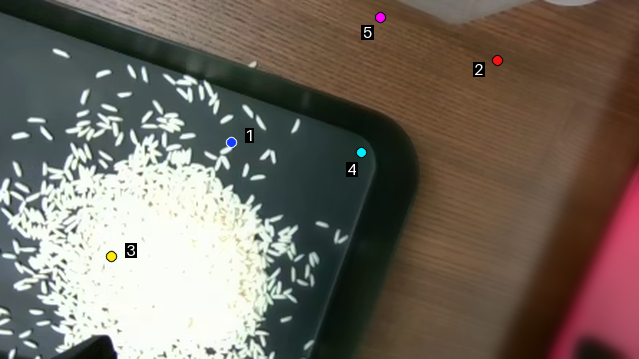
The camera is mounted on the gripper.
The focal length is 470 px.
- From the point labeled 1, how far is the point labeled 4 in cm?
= 5.8
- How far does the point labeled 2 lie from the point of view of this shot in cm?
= 21.1
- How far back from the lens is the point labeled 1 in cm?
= 20.9
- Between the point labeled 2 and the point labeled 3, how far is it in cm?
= 19.8
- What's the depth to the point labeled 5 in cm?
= 20.7
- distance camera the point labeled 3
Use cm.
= 21.4
